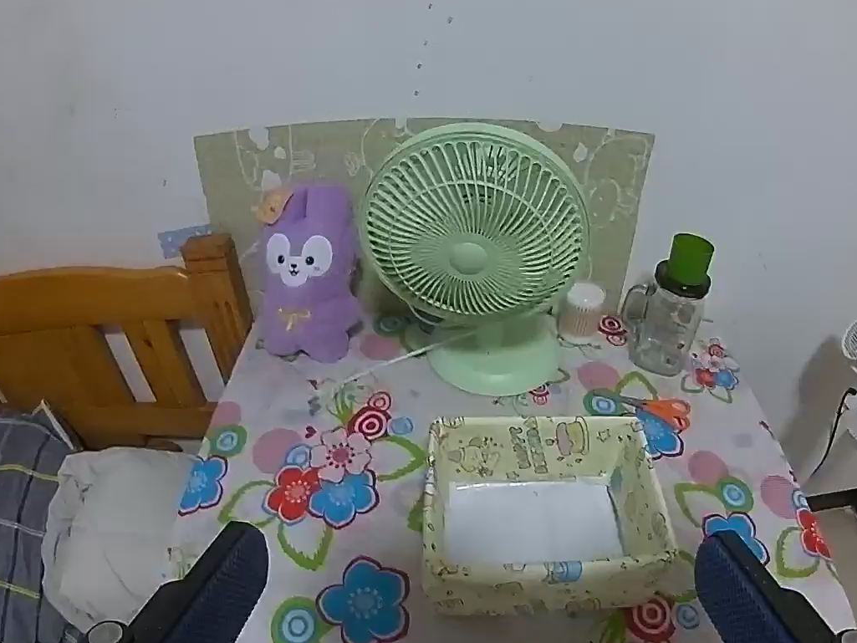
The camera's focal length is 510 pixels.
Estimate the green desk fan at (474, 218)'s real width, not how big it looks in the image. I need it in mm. Approx. 213 millimeters.
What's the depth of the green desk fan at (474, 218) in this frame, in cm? Approx. 41.8 centimeters.
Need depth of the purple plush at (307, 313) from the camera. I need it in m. Approx. 0.609 meters.
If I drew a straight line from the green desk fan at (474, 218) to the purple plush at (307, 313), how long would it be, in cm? Approx. 28.8 centimeters.
